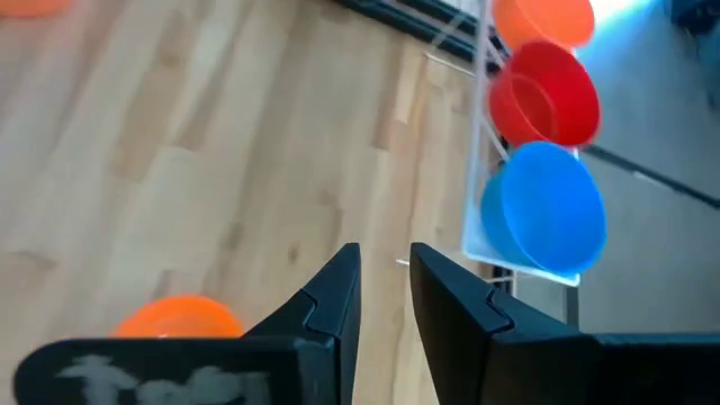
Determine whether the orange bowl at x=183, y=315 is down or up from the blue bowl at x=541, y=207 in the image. down
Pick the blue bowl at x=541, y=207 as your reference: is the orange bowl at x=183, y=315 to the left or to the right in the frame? left
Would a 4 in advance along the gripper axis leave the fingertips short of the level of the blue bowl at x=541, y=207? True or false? true
